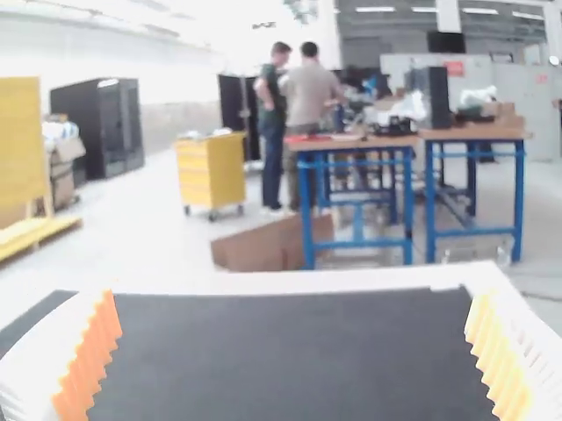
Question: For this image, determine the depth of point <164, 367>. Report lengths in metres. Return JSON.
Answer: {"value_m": 0.74}

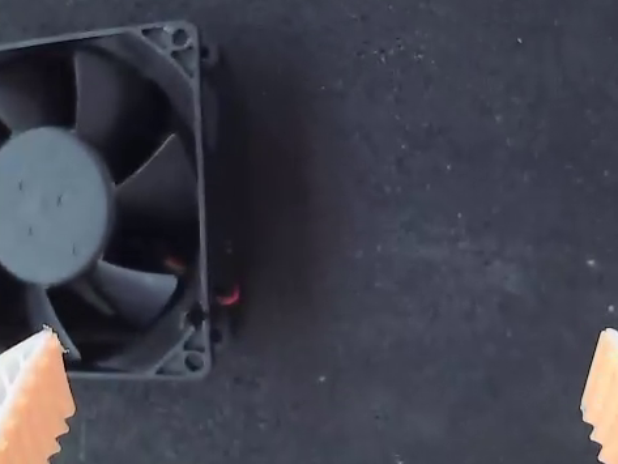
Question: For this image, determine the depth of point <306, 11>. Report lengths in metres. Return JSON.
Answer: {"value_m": 0.20}

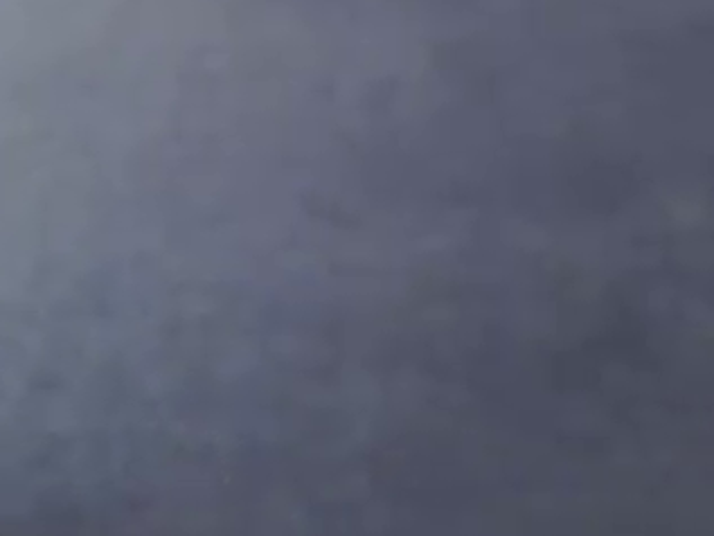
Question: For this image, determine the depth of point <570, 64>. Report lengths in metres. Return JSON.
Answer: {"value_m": 0.62}

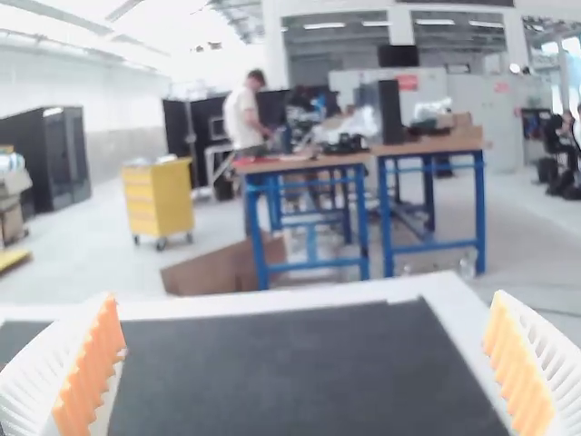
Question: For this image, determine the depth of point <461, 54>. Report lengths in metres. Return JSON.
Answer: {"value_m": 7.45}

